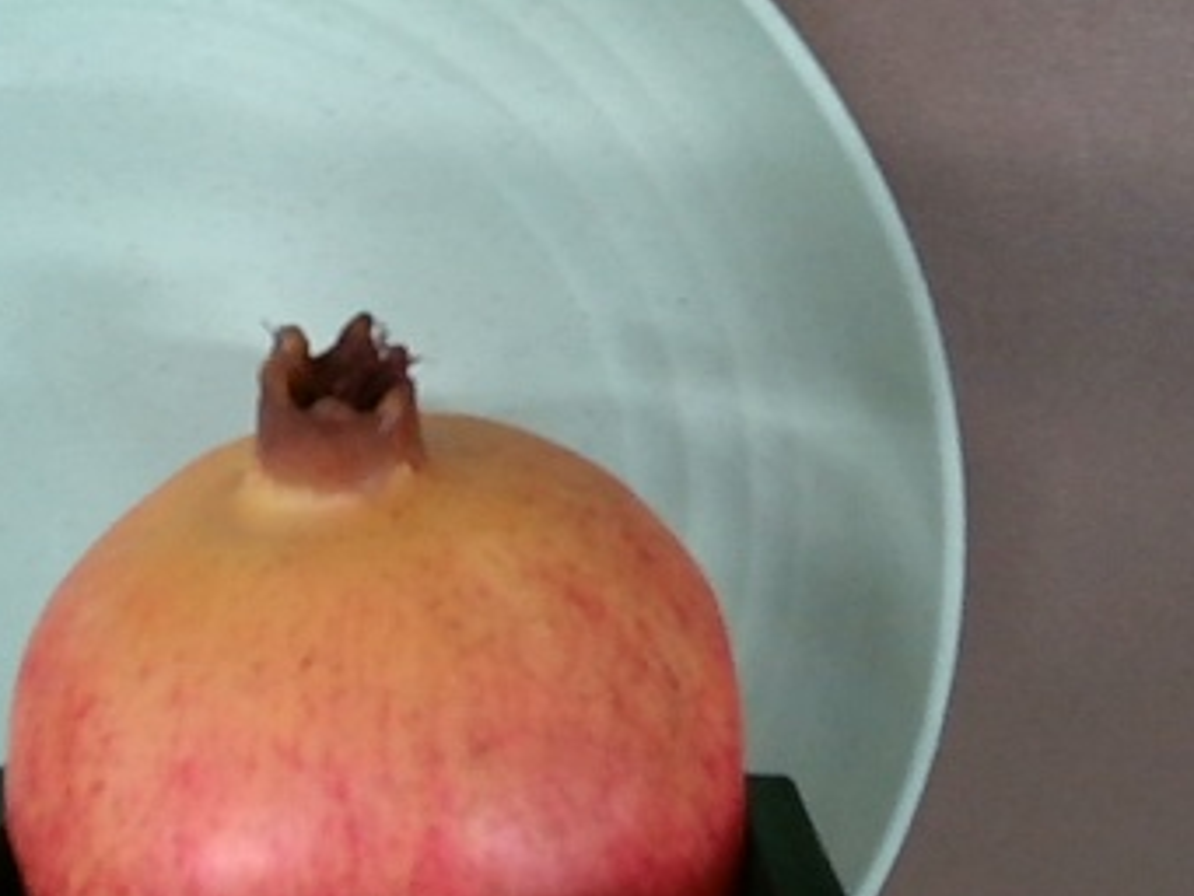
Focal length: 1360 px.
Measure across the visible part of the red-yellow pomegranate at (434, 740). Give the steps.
Actual span ≈ 6.7 cm
Opposite edges: (12, 740), (740, 740)
Span in the image = 740 - 12 = 728 px
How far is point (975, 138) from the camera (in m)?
0.186
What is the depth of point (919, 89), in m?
0.185
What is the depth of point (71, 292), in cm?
18.8
